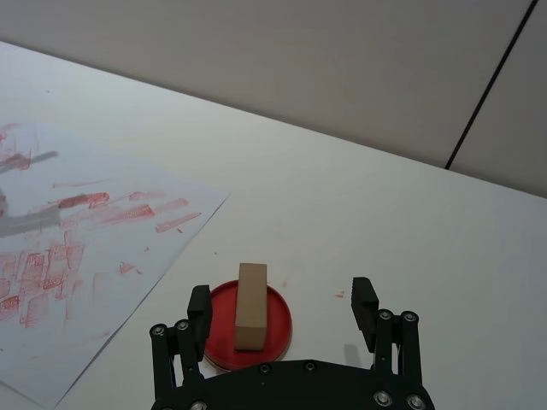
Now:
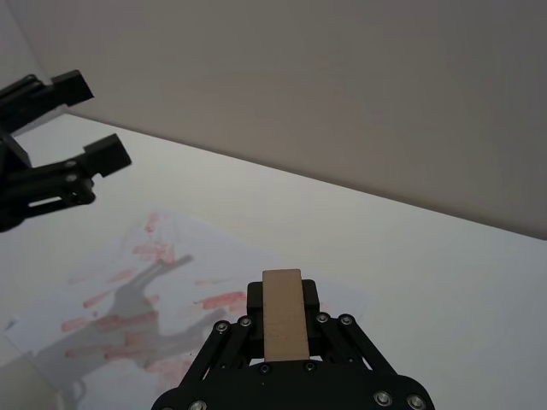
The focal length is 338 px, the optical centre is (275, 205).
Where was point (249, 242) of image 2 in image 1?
[118, 151]
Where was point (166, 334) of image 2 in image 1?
[12, 229]
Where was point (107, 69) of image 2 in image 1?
out of view
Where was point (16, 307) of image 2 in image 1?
out of view
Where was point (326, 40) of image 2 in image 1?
out of view
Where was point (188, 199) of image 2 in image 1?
[54, 112]
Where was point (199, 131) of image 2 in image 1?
[74, 52]
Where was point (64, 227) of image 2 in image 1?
out of view
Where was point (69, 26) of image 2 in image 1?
out of view
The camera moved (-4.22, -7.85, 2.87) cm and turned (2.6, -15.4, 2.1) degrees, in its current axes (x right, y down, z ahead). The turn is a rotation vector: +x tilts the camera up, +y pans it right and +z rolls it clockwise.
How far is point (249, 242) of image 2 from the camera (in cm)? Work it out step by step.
Match in image 1: (118, 151)
Lens distortion: small
Corrected for the turn = (118, 151) rotated by (-2.6, 15.4, -2.1) degrees = (217, 174)
Parallax in y = 174 - 242 = -68 px
Pixels from centre = 174 - 205 = -31 px
Depth = (focal length * move down - pixels from centre * move ahead) / parallax = (338 * (-7.85) - (-31) * 2.87) / (-68) = (-2653.3 - (-88.97)) / (-68) = -2564.33 / (-68) = 37.7 cm
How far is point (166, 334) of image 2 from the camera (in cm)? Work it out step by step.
Match in image 1: (12, 229)
Lens distortion: small
Corrected for the turn = (12, 229) rotated by (-2.6, 15.4, -2.1) degrees = (135, 247)
Parallax in y = 247 - 334 = -87 px
Pixels from centre = 247 - 205 = 42 px
Depth = (focal length * move down - pixels from centre * move ahead) / parallax = (338 * (-7.85) - 42 * 2.87) / (-87) = (-2653.3 - 120.54) / (-87) = -2773.84 / (-87) = 31.9 cm
